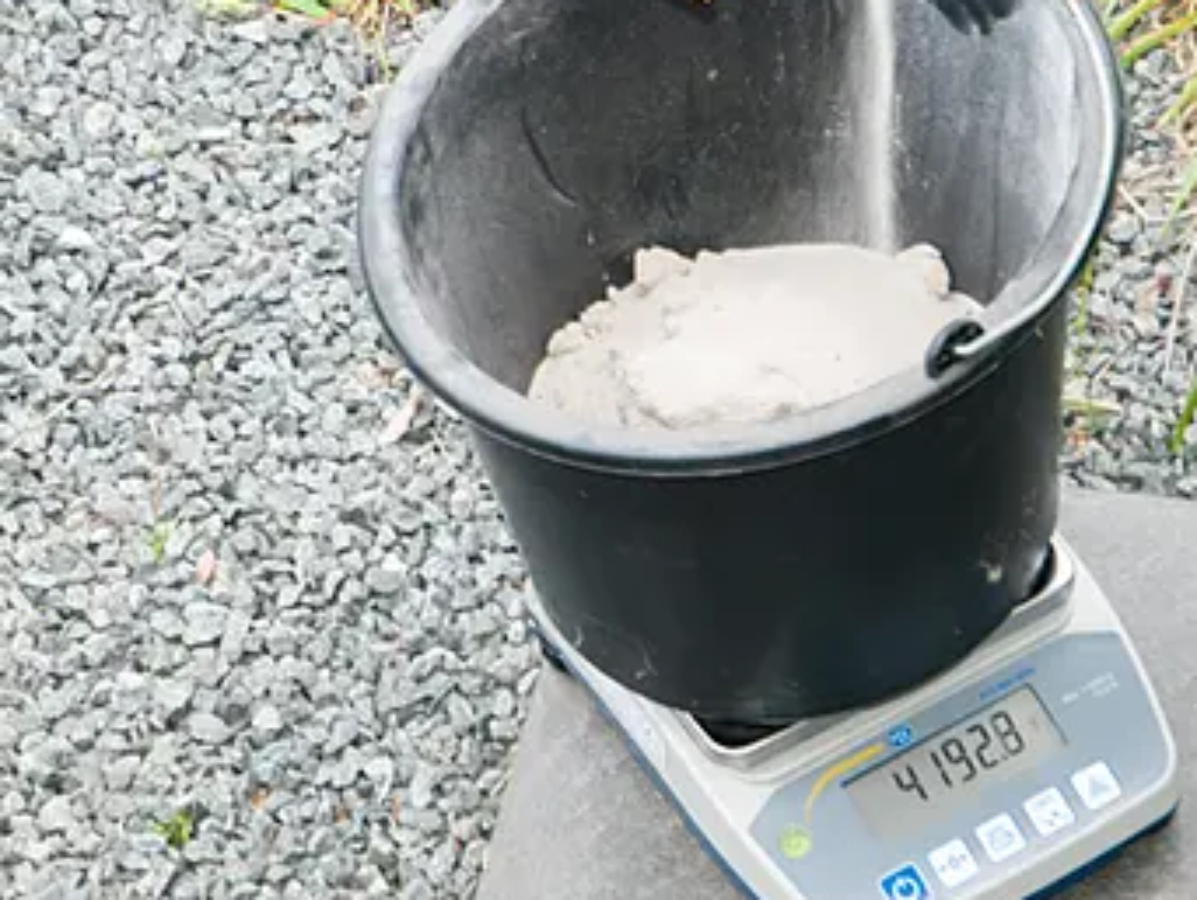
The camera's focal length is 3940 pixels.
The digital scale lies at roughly 1.67 meters from the camera.
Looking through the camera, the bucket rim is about 1.45 meters away.
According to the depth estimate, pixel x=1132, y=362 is 1.98 meters from the camera.
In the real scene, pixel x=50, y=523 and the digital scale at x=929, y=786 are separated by 0.53 meters, point to point.
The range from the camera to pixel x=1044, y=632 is 1.70 meters.
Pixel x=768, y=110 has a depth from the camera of 1.71 meters.
